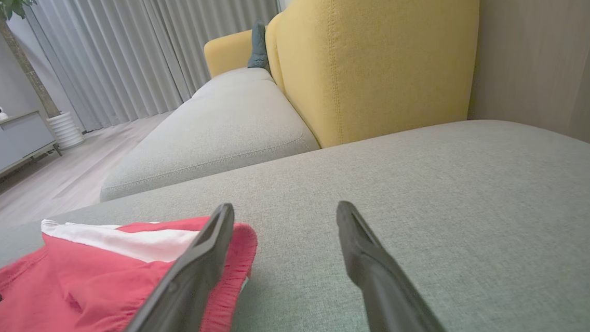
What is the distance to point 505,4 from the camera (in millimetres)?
472

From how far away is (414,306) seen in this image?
60mm

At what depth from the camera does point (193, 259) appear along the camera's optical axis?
7.6 cm

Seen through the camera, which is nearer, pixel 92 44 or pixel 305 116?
pixel 305 116

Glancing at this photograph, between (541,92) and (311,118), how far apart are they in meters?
0.457

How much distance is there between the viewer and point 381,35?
1.562 ft

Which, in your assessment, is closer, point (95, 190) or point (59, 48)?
point (95, 190)

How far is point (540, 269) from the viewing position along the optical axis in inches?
6.54

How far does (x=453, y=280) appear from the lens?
169 millimetres

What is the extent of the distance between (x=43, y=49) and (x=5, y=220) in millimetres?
2849

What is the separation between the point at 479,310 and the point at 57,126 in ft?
12.355

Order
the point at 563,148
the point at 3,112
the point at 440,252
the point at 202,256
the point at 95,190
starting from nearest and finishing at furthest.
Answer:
1. the point at 202,256
2. the point at 440,252
3. the point at 563,148
4. the point at 95,190
5. the point at 3,112

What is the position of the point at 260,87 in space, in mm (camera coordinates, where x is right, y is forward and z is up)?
(-166, 1249, 371)

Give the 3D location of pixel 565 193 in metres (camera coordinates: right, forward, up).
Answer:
(0.240, 0.227, -0.024)

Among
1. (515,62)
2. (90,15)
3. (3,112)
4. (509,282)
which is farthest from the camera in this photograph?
(90,15)

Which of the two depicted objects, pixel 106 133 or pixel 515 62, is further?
pixel 106 133

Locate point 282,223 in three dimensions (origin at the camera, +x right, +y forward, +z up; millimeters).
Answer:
(-13, 249, -57)

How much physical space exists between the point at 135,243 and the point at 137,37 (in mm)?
3908

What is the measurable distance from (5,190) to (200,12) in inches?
108.70

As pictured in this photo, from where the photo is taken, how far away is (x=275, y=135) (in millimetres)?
634

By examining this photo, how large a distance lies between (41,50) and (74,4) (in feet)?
2.318

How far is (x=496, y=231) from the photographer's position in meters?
0.201

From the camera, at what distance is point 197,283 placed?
2.79 inches
